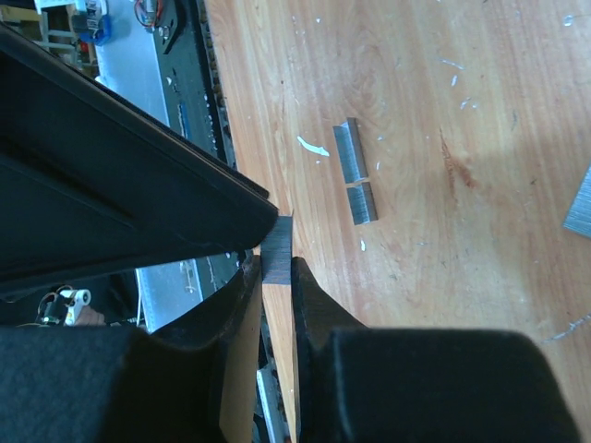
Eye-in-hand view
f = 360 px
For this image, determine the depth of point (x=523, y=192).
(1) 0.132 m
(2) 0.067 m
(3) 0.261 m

(1) 0.132 m

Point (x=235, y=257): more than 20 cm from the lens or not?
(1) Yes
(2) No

(1) Yes

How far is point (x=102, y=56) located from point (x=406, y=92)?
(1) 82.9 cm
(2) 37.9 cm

(1) 82.9 cm

